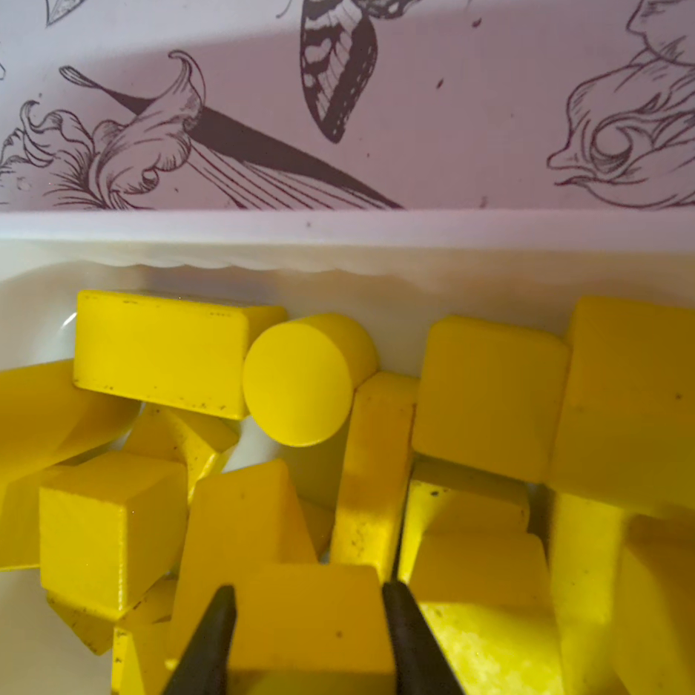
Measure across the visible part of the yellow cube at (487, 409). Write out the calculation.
Real span ≈ 3.1 cm
Edge pixels: (477, 467), (503, 324)
Span in the image = √((503 − 477)² + (467 − 324)²) = 145 px
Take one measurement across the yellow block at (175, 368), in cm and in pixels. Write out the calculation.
Real span ≈ 2.8 cm
Edge pixels: (172, 407), (182, 299)
Span in the image = √((182 − 172)² + (407 − 299)²) = 108 px
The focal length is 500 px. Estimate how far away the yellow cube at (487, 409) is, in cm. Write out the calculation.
Distance from the camera = focal length × real span / span in the image = 500 × 3.1 / 145 = 10.7 cm
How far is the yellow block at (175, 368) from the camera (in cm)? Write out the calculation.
Distance from the camera = focal length × real span / span in the image = 500 × 2.8 / 108 = 13.0 cm
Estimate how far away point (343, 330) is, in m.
0.131
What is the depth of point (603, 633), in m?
0.120
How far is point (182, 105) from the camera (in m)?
0.168
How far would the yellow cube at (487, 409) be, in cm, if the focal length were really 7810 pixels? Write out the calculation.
Distance from the camera = focal length × real span / span in the image = 7810 × 3.1 / 145 = 167.0 cm
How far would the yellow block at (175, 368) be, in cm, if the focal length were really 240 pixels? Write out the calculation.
Distance from the camera = focal length × real span / span in the image = 240 × 2.8 / 108 = 6.2 cm
